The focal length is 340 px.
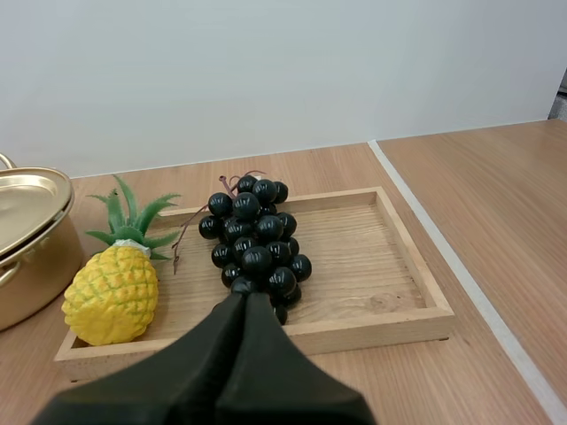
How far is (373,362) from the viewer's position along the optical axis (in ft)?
0.73

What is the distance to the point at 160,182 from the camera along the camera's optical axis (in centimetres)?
44.7

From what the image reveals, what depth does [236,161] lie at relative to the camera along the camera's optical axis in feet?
1.55

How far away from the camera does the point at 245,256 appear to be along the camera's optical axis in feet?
0.76

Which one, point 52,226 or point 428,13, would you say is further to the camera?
point 428,13

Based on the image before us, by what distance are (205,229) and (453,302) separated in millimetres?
205

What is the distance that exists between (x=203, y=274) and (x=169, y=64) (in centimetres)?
26.2

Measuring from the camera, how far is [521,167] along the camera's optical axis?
1.290 ft

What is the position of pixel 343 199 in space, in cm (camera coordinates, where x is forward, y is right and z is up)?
(34.5, 5.8, 1.6)

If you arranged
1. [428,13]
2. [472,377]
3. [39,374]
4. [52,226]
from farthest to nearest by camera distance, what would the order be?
[428,13] → [52,226] → [39,374] → [472,377]

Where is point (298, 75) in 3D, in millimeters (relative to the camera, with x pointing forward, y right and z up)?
(421, 15, 173)

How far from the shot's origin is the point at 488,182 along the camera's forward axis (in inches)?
14.77

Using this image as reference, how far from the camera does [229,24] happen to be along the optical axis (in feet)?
1.25

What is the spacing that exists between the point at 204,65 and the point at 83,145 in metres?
0.20

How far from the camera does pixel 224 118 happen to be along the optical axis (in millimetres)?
446

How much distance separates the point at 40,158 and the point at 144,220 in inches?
11.34

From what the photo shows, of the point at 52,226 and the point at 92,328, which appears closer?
the point at 92,328

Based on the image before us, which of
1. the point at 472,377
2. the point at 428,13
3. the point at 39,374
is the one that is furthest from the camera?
the point at 428,13

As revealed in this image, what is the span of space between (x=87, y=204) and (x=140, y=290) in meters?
0.25

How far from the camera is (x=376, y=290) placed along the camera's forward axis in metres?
0.26

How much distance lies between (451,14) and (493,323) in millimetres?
347

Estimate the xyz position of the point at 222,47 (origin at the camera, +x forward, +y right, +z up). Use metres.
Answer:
(0.394, -0.073, 0.195)

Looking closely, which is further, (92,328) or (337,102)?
(337,102)
